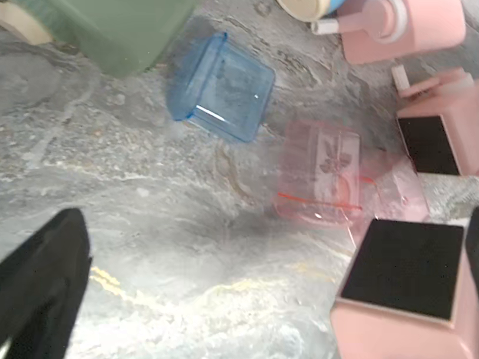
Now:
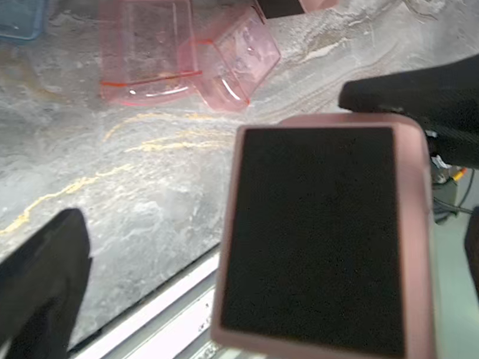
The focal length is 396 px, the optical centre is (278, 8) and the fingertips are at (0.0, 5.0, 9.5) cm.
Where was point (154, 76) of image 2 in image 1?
[316, 200]
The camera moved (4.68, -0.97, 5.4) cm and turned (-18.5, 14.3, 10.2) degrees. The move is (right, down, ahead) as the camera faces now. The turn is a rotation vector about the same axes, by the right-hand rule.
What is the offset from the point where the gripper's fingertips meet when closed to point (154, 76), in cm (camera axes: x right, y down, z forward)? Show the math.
In image 1: (316, 200)
Lens distortion: small
Without the rotation = (316, 200) rotated by (18.5, -14.3, -10.2) degrees = (237, 59)
Disparity in x = 237 − 154 = 83 px
Pixels from centre = 237 − 278 = -41 px
Depth = (focal length × move right − pixels from centre × move ahead) / disparity = (396 × 4.68 − (-41) × 5.4) / 83 = (1853.28 − (-221.4)) / 83 = 2074.68 / 83 = 25.0 cm
Right of the camera ≈ -7.8 cm
Down from the camera ≈ 4.0 cm
From the fingertips = (right, down, depth) − fingertips = (-7.8, 4.0, 25.0) − (0.0, 5.0, 9.5) = (-7.8, -1.0, 15.5) cm
Between the fingers? no
